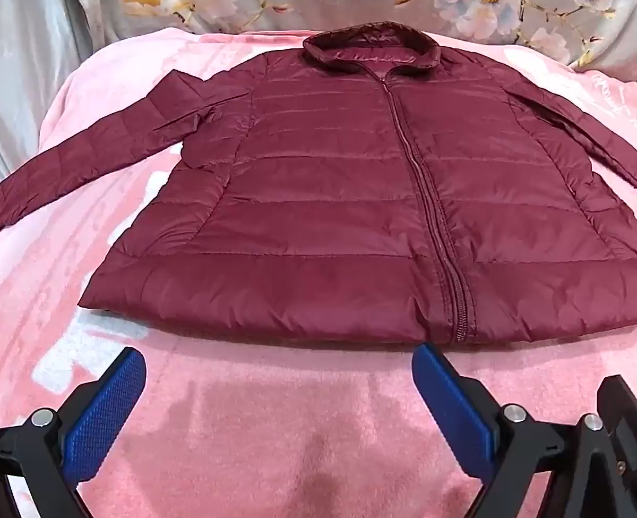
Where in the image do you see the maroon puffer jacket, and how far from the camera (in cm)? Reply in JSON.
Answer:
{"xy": [362, 203], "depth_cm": 24.4}

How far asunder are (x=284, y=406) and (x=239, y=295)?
2.78 inches

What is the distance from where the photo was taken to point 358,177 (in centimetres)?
27.1

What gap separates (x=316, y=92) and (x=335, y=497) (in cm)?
45.4

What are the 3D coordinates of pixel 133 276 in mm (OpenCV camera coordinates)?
(-126, 12, 198)

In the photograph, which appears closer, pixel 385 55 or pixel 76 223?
pixel 76 223

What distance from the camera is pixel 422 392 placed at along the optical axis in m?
0.11

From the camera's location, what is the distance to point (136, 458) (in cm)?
14.8

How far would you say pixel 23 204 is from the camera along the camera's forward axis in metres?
0.32

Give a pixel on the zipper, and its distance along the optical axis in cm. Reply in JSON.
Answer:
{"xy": [425, 203], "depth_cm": 24.3}

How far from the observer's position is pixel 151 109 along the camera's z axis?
1.397ft

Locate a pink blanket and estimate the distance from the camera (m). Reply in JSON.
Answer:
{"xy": [277, 437], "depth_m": 0.162}

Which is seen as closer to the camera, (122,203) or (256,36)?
(122,203)

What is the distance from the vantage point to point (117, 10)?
1.570 feet

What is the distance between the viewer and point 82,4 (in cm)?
37.7

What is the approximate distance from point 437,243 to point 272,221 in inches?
4.67

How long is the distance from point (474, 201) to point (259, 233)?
0.17 meters

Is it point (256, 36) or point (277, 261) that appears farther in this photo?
point (256, 36)

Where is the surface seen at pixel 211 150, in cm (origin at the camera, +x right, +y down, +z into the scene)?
(-11.5, -11.9, 33.1)

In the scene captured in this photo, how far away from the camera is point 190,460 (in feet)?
0.49
